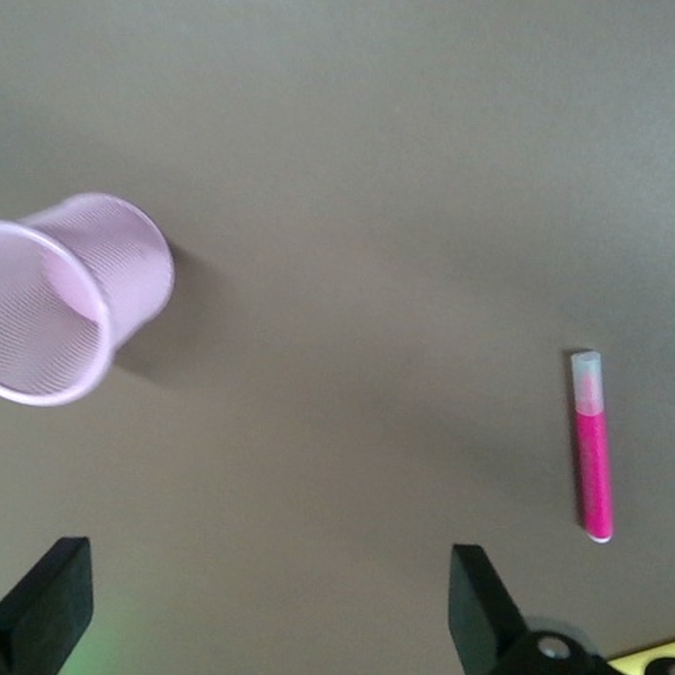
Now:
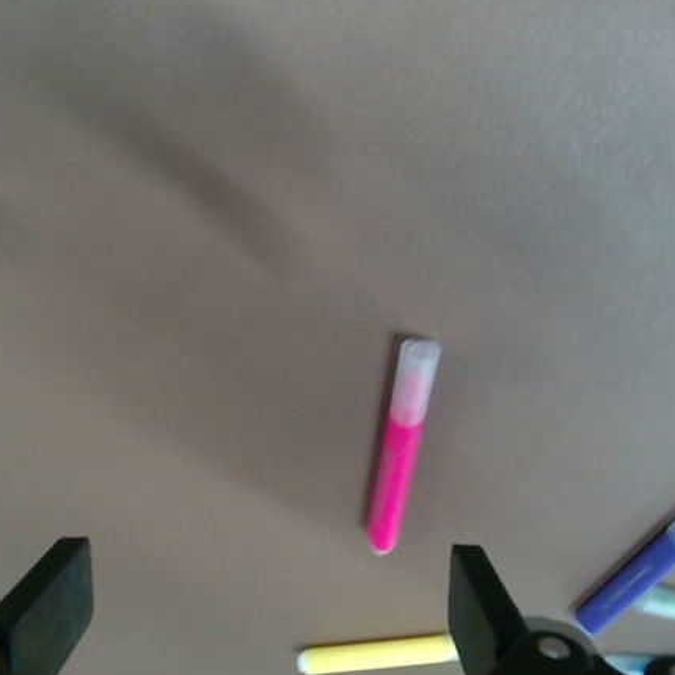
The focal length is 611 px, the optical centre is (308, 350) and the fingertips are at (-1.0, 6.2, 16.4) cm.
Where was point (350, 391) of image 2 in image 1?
[544, 401]
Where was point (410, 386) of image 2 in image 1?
[586, 385]
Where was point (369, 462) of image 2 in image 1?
[572, 458]
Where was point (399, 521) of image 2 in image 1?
[609, 506]
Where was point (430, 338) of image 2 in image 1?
[590, 349]
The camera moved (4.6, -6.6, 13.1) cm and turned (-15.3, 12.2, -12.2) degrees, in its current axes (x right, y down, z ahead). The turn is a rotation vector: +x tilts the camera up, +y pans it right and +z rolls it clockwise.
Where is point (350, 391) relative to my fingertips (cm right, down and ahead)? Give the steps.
In image 1: (544, 401)
Lens distortion: small
With the camera's turn undone = (544, 401) rotated by (15.3, -12.2, 12.2) degrees = (407, 272)
Shift in y = 272 - 391 = -119 px
Pixels from centre = 272 - 350 = -78 px
Depth = (focal length · move down - pixels from centre · move ahead) / shift = (611 · (-6.6) - (-78) · 13.1) / (-119) = (-4032.6 - (-1021.8)) / (-119) = -3010.8 / (-119) = 25.3 cm
Right of the camera = (x - centre x) · depth / focal length = (350 - 308) · 25.3 / 611 = 1.7 cm
Down from the camera = (y - centre y) · depth / focal length = (391 - 350) · 25.3 / 611 = 1.7 cm
Offset = (right, down, depth) - fingertips = (1.7, 1.7, 25.3) - (-1.0, 6.2, 16.4) = (2.7, -4.5, 8.9) cm
Is that point where the fingertips would close? no
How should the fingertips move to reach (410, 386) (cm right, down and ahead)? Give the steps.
In image 1: (586, 385)
Lens distortion: small
With the camera's turn undone = (586, 385) rotated by (15.3, -12.2, 12.2) degrees = (447, 266)
Shift in y = 266 - 386 = -120 px
Pixels from centre = 266 - 350 = -84 px
Depth = (focal length · move down - pixels from centre · move ahead) / shift = (611 · (-6.6) - (-84) · 13.1) / (-120) = (-4032.6 - (-1100.4)) / (-120) = -2932.2 / (-120) = 24.4 cm
Right of the camera = (x - centre x) · depth / focal length = (410 - 308) · 24.4 / 611 = 4.1 cm
Down from the camera = (y - centre y) · depth / focal length = (386 - 350) · 24.4 / 611 = 1.4 cm
Offset = (right, down, depth) - fingertips = (4.1, 1.4, 24.4) - (-1.0, 6.2, 16.4) = (5.1, -4.8, 8.0) cm
Is that point where the fingertips would close? no
